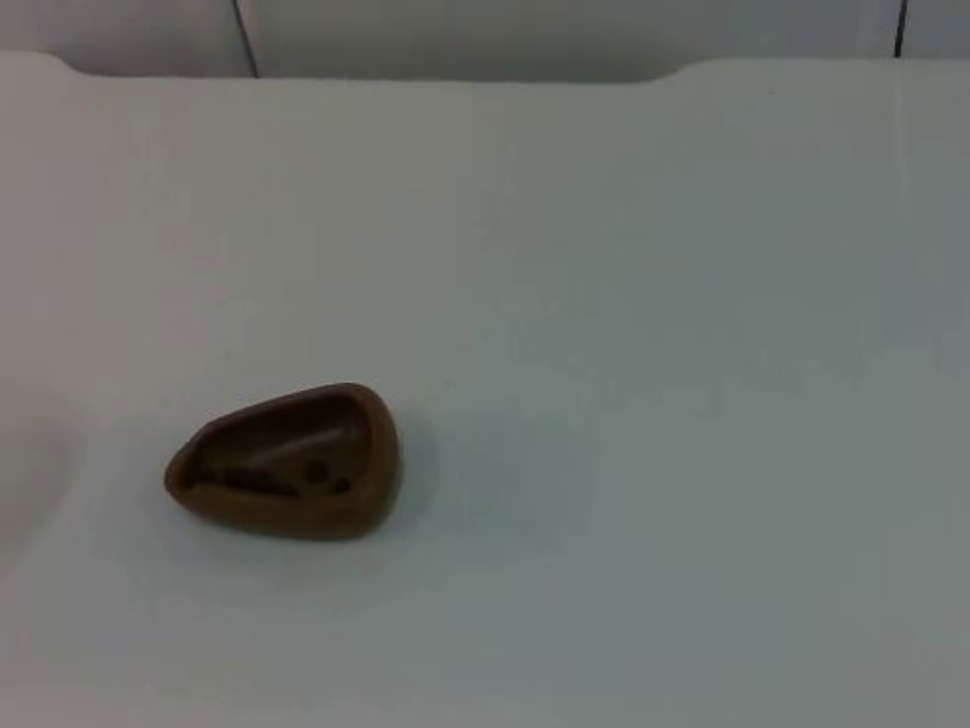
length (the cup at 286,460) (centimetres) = 10
